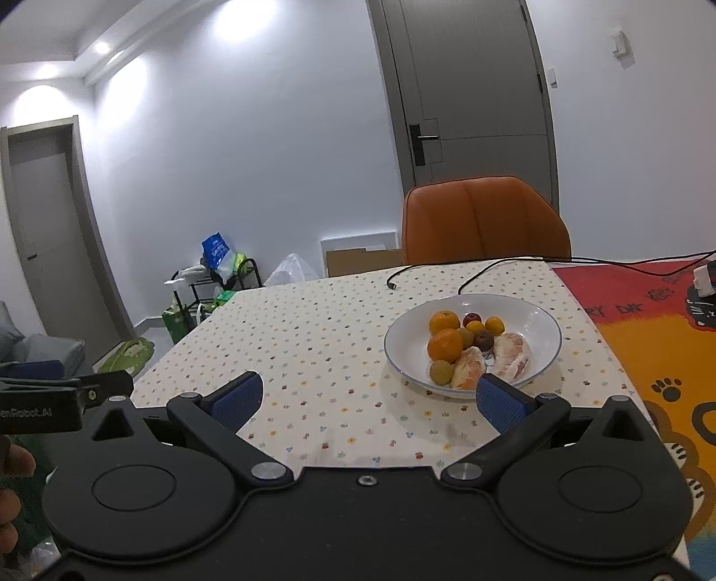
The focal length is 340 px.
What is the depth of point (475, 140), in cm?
160.1
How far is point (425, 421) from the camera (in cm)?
31.2
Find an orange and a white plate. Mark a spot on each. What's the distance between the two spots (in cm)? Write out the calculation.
Orange: pixel (446, 346), depth ≈ 36.5 cm
White plate: pixel (408, 334), depth ≈ 42.4 cm
Offset across the image ≈ 3.6 cm
Depth offset = 42.4 - 36.5 = 5.9 cm
Total distance = √(offset across the image² + depth offset²) = √(3.6² + 5.9²) = 6.9 cm
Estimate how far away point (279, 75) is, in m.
1.60
